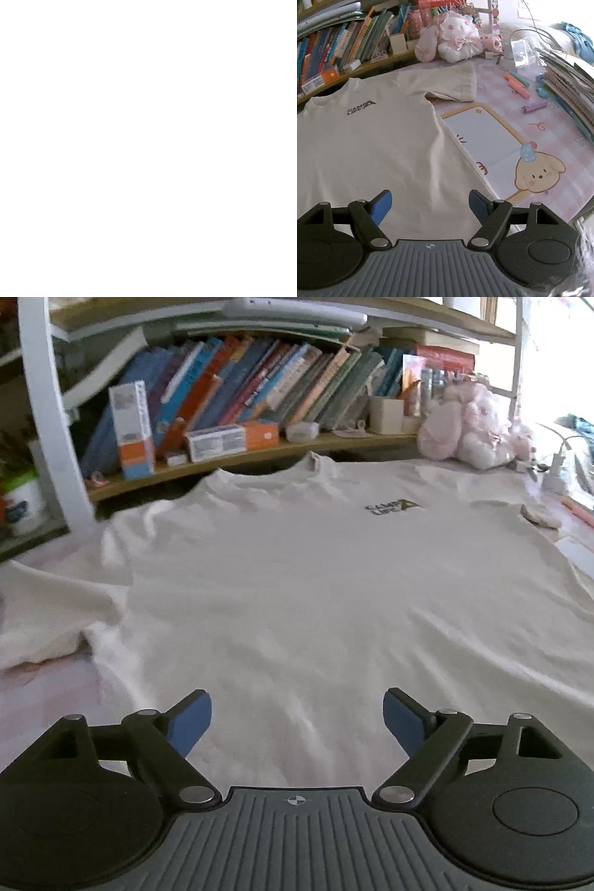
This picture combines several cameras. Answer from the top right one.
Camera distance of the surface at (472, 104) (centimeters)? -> 34.9 cm
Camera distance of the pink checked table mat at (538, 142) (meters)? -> 0.272 m
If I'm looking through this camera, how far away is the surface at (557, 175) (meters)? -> 0.226 m
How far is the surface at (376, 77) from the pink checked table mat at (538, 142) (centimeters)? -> 49.0 cm
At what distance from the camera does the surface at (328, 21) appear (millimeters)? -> 319 mm
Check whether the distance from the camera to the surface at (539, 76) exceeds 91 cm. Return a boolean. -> false
